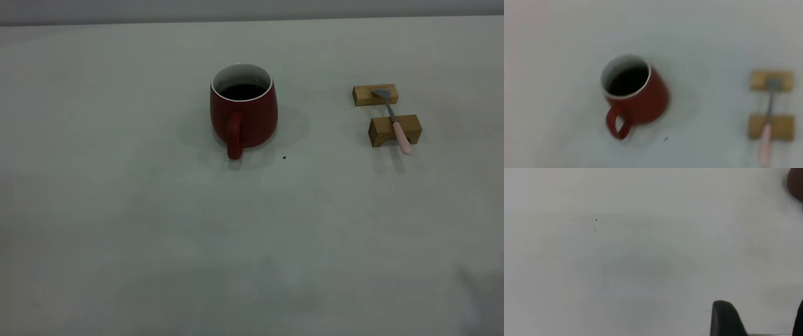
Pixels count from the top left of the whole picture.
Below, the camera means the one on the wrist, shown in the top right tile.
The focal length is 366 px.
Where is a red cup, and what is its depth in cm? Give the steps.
Location: (637, 96)
Edges: (610, 62), (647, 123)
Span in the image = √((647 - 610)² + (123 - 62)²) = 71 px
Real span ≈ 10.8 cm
Depth = focal length · real span / span in the image = 366 · 10.8 / 71 = 55.7 cm
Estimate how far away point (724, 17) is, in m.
0.626
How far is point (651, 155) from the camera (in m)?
0.552
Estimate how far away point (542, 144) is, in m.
0.612
